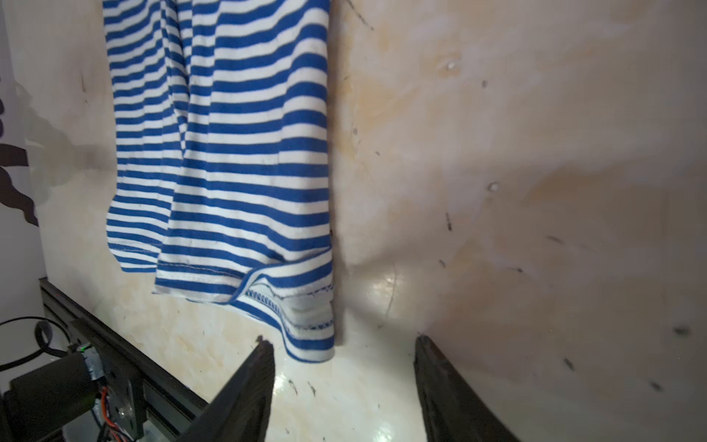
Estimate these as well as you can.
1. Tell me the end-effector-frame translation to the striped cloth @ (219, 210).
0.068 m left, 0.025 m up, 0.063 m forward
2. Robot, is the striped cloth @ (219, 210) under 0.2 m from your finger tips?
yes
